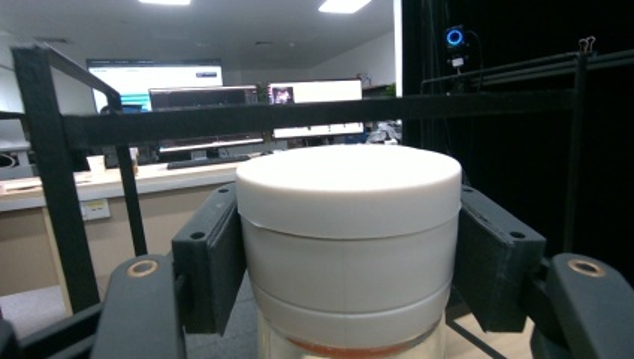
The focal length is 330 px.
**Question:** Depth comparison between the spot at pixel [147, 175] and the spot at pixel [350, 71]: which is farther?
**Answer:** The spot at pixel [350, 71].

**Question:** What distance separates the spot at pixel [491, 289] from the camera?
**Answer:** Approx. 2.9 in.

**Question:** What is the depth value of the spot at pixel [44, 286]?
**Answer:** Approx. 46.1 in.

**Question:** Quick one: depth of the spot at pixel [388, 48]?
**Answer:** Approx. 191.5 in.

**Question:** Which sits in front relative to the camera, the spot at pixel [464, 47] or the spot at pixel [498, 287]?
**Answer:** The spot at pixel [498, 287].

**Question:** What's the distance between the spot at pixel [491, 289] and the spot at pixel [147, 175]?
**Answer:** Approx. 53.5 in.

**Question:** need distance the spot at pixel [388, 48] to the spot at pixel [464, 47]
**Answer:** Approx. 158.6 in.

